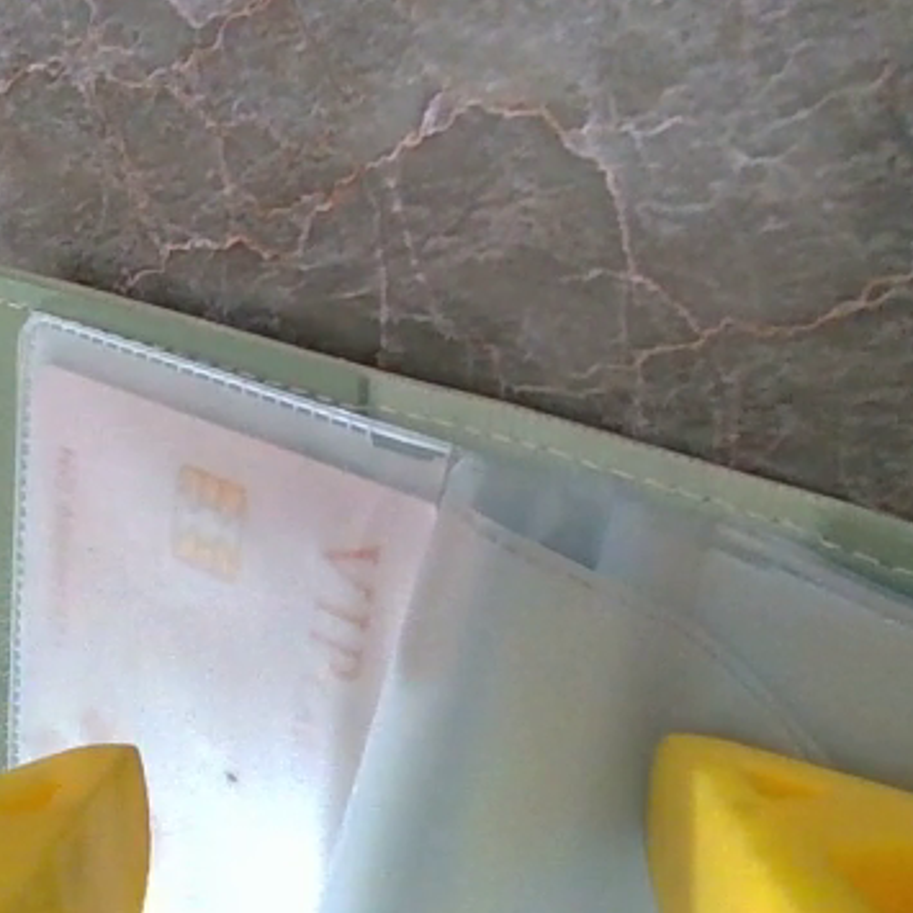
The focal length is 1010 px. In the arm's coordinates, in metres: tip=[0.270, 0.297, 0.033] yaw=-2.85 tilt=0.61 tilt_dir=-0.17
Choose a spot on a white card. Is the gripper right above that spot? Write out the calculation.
White card: at (212, 595)
Where the gripper would land: (433, 749)
Gap right in the image ≈ -0.026 m
Gap up in the image ≈ 0.011 m
Image right, in the arm's axes = (cos(yaw), sin(yaw)) = (cos(-2.85), sin(-2.85)) = (-0.958, -0.287)
Image up, in the arm's axes = (-sin(yaw), cos(yaw)) = (0.287, -0.958)
Move = gap right × image right + gap up × image up = -0.026 × (-0.958, -0.287) + 0.011 × (0.287, -0.958) = (0.028, -0.003) m
Target = tip + move = (0.270, 0.297) + (0.028, -0.003) = (0.298, 0.294) m
Distance to move = √(0.028² + (-0.003)²) = 0.028 m
Lined up (within 0.02 m)? 0.028 ≥ 0.02, so no
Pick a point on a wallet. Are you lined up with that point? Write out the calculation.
Wallet: at (394, 621)
Where the gripper would land: (433, 749)
Gap right in the image ≈ -0.004 m
Gap up in the image ≈ 0.012 m
Image right, in the arm's axes = (cos(yaw), sin(yaw)) = (cos(-2.85), sin(-2.85)) = (-0.958, -0.287)
Image up, in the arm's axes = (-sin(yaw), cos(yaw)) = (0.287, -0.958)
Move = gap right × image right + gap up × image up = -0.004 × (-0.958, -0.287) + 0.012 × (0.287, -0.958) = (0.007, -0.010) m
Target = tip + move = (0.270, 0.297) + (0.007, -0.010) = (0.277, 0.287) m
Distance to move = √(0.007² + (-0.010)²) = 0.012 m
Lined up (within 0.02 m)? 0.012 < 0.02, so yes
